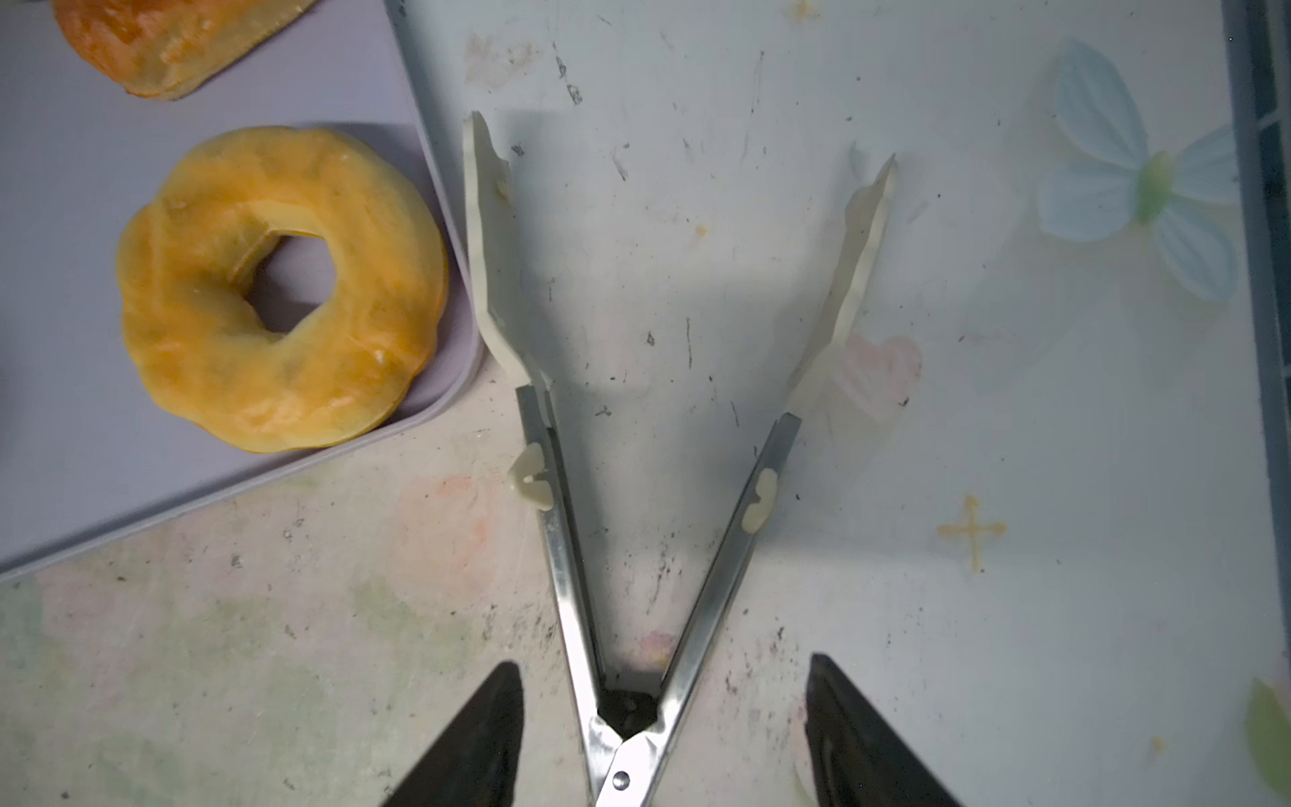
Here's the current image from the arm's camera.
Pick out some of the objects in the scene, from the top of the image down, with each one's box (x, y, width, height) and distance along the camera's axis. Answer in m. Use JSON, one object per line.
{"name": "metal tongs", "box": [463, 112, 434, 695], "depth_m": 0.147}
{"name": "ring-shaped bread", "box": [116, 127, 332, 326], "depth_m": 0.149}

